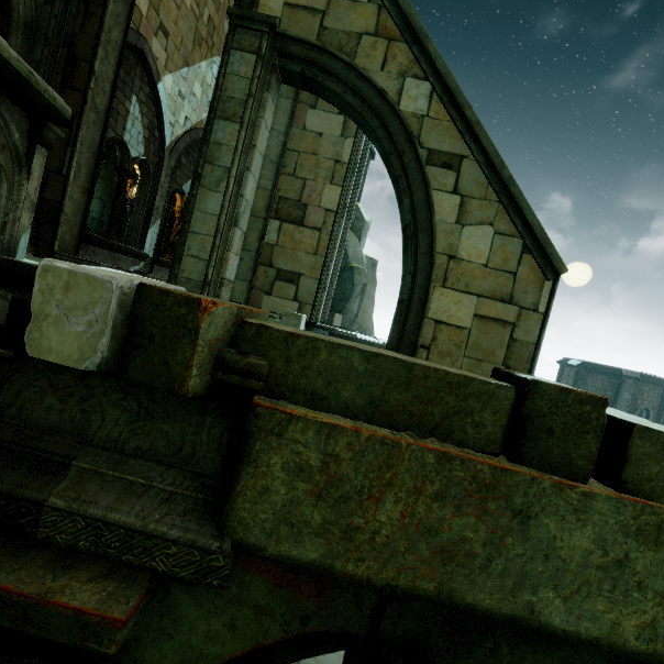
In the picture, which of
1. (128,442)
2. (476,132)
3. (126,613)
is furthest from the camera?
(476,132)

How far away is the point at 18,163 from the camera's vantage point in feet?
6.77

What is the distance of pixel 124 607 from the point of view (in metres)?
1.67

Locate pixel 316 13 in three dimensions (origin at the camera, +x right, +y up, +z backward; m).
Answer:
(-0.25, 5.18, -5.71)

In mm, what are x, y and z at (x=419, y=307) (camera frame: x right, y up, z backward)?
(1456, 409, -5833)

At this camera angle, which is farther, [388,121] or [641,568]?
[388,121]

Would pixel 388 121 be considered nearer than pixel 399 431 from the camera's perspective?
No

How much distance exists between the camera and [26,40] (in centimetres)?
587

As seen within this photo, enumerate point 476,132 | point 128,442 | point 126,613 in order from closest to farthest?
point 126,613, point 128,442, point 476,132

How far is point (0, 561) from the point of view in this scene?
1746mm

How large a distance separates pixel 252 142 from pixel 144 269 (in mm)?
6540

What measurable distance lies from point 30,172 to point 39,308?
1.11 metres

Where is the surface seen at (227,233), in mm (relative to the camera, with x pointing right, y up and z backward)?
(-1759, 1652, -5911)

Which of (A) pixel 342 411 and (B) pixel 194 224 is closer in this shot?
(A) pixel 342 411

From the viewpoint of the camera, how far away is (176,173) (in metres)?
11.2

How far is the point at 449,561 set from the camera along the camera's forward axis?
1.74 m

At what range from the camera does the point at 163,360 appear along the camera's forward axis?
63.7 inches

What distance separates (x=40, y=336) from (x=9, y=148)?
1.24m

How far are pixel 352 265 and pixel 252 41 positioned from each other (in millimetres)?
11181

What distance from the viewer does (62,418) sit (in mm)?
1961

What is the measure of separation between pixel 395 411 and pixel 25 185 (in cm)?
255

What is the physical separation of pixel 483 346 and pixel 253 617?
4991 mm

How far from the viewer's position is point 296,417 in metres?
1.74
